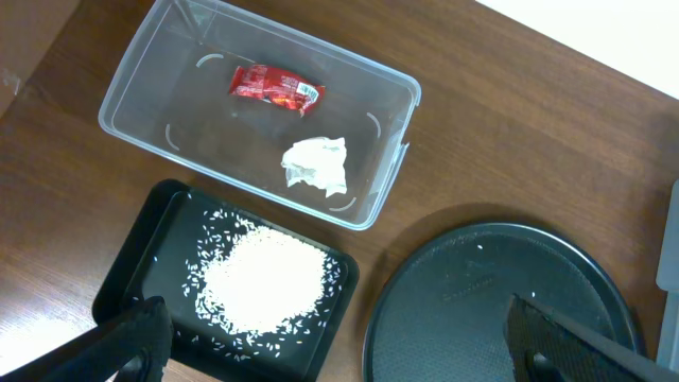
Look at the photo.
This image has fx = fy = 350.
the white tissue wad or the red sauce packet closer to end-of-arm tool = white tissue wad
